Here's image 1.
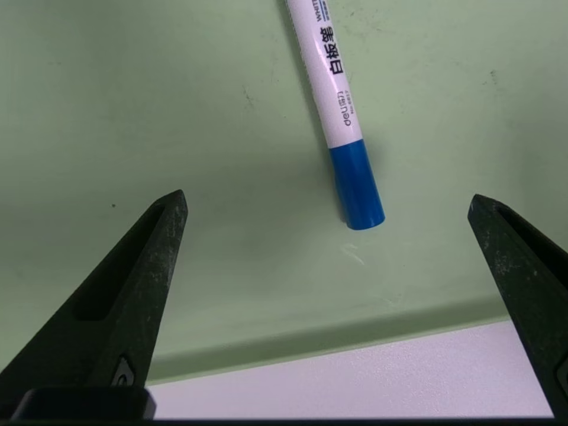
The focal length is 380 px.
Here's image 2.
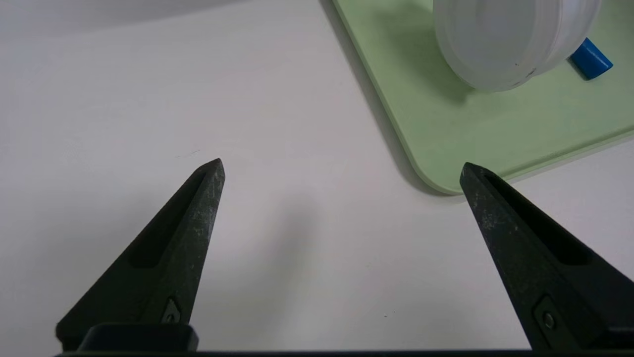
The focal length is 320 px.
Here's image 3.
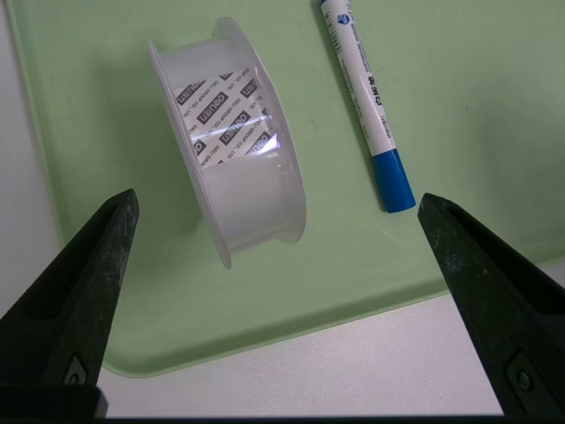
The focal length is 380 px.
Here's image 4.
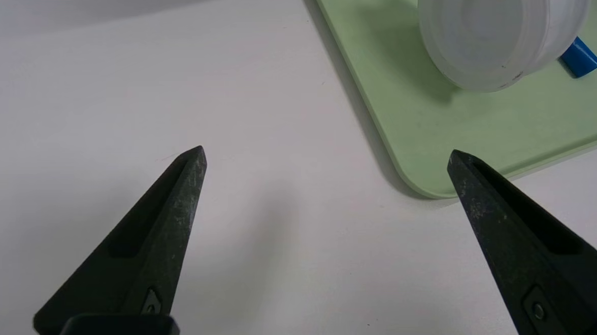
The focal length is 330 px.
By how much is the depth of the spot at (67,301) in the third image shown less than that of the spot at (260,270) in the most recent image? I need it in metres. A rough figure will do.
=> 0.14 m
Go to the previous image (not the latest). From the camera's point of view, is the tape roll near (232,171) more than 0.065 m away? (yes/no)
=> Yes
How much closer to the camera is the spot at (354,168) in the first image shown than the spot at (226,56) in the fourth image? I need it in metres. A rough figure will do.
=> 0.10 m
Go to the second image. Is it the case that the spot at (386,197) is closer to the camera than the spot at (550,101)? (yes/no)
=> Yes
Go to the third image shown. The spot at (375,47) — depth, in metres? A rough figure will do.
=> Roughly 0.26 m
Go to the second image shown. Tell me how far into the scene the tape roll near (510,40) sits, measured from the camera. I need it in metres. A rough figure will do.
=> Roughly 0.21 m
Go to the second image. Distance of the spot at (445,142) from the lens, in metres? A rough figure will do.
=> Roughly 0.25 m
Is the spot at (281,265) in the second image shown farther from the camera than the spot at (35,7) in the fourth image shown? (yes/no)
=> No
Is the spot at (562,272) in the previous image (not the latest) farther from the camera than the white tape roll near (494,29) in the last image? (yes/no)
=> Yes
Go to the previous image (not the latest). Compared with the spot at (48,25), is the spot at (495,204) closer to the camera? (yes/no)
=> No
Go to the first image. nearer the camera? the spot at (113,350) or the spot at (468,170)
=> The spot at (113,350)
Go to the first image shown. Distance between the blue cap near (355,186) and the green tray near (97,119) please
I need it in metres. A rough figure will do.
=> Roughly 0.12 m
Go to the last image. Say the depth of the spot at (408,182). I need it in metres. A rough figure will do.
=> Roughly 0.23 m
